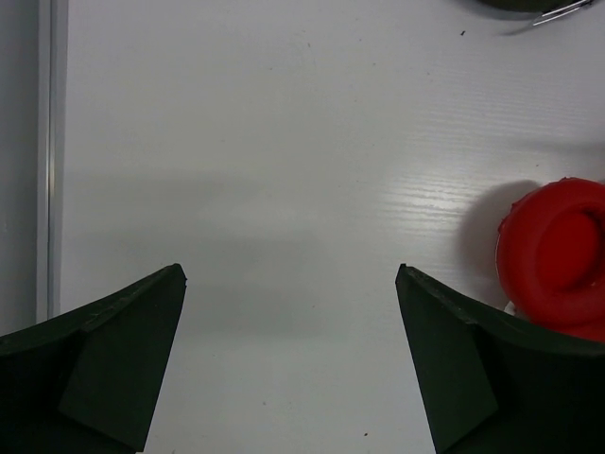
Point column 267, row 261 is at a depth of 28.2 cm.
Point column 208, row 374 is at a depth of 29.0 cm.
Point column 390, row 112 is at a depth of 27.1 cm.
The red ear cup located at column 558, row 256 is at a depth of 23.3 cm.
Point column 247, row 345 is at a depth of 28.7 cm.
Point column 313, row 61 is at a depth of 27.3 cm.
